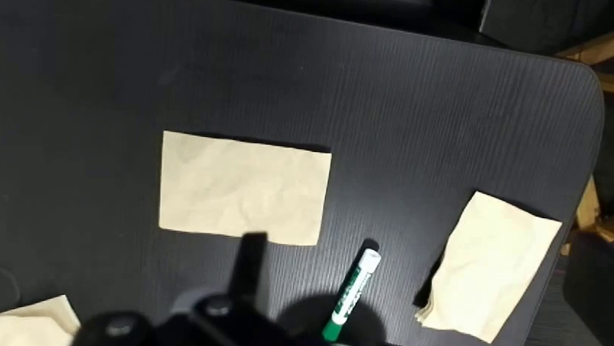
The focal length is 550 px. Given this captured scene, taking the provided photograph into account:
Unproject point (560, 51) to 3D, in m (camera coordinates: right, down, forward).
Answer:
(0.641, -0.307, 1.402)

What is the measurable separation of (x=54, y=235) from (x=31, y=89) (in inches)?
6.05

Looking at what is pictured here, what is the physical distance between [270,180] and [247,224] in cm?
5.7

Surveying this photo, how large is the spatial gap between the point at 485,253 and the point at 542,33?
98.5cm

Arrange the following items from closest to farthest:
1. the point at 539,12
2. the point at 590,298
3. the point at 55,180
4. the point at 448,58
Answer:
the point at 590,298
the point at 448,58
the point at 55,180
the point at 539,12

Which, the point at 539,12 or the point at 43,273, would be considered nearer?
the point at 43,273

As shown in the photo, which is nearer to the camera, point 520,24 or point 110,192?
point 110,192

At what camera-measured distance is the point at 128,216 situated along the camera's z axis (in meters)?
0.57

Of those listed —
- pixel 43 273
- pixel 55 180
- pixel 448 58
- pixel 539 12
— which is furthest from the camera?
pixel 539 12

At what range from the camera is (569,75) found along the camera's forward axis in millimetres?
523

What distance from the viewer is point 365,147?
1.786 feet

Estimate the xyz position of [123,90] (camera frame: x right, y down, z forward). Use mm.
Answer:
(-172, -77, 521)

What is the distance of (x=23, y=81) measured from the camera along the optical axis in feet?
1.70

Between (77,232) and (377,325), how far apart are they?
13.53 inches

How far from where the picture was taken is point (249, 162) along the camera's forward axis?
0.55 meters

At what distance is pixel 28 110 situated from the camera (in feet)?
1.73

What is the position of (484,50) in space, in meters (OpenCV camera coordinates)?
(0.163, -0.112, 0.511)

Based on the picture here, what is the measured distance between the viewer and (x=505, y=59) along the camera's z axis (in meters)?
0.51

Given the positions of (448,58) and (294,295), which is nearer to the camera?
(448,58)

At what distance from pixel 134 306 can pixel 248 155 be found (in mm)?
224

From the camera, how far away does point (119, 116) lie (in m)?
0.53

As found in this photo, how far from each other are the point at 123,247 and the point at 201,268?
8.5 centimetres

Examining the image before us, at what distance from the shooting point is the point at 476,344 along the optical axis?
2.095 feet
